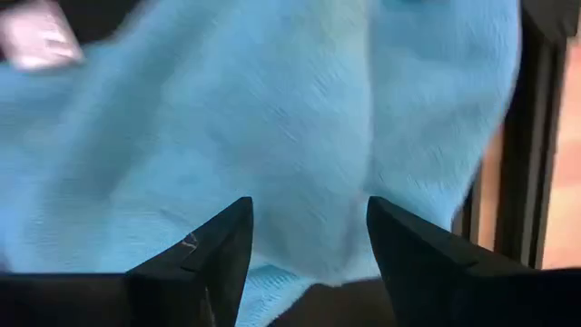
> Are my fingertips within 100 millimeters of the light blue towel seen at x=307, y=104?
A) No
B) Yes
B
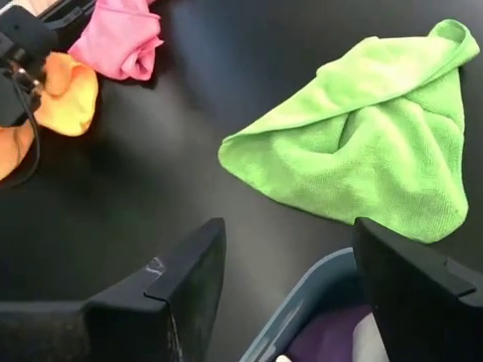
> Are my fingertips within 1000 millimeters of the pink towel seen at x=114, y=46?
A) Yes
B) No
A
